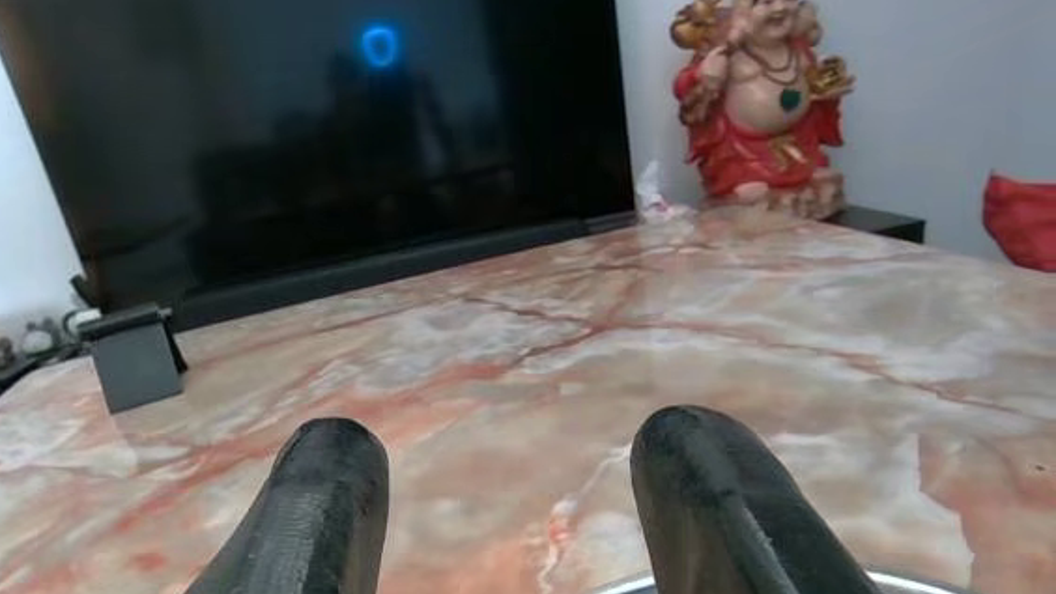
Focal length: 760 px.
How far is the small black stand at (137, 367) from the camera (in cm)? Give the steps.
Real span ≈ 8.2 cm
Edges: (121, 312), (148, 401)
Apparent span = √((148 − 121)² + (401 − 312)²) = 93 px
Depth = focal length × real span / apparent span = 760 × 8.2 / 93 = 67.0 cm
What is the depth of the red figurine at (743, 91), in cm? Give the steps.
Real span ≈ 31.4 cm
Edges: (673, 89), (845, 94)
Apparent span = √((845 − 673)² + (94 − 89)²) = 172 px
Depth = focal length × real span / apparent span = 760 × 31.4 / 172 = 138.7 cm
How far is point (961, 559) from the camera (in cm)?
28.8
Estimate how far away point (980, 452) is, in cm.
34.9
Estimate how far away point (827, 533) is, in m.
0.074
